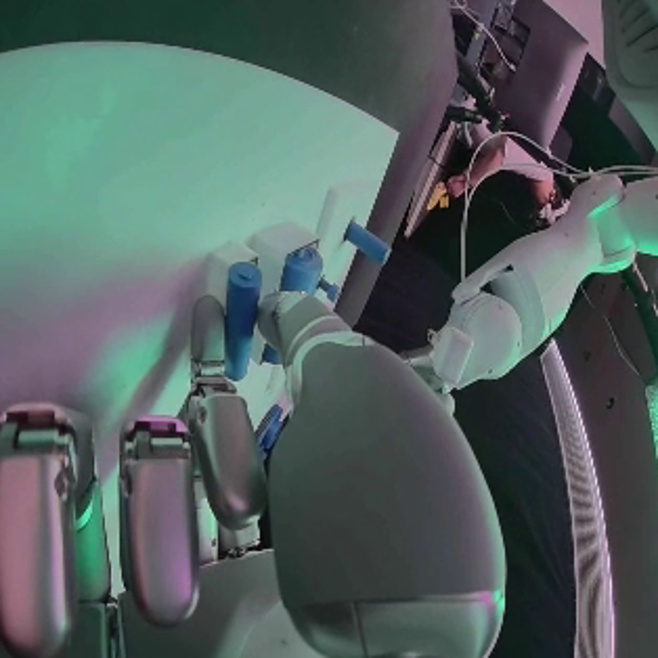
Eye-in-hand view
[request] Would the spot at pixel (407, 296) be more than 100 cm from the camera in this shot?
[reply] Yes.
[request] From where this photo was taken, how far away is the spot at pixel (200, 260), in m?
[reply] 0.109 m.
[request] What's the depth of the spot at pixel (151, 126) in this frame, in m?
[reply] 0.064 m.
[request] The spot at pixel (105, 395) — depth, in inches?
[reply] 3.3 in.
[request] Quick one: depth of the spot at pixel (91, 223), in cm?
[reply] 5.7 cm.
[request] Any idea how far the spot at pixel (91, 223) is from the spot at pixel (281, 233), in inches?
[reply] 4.0 in.
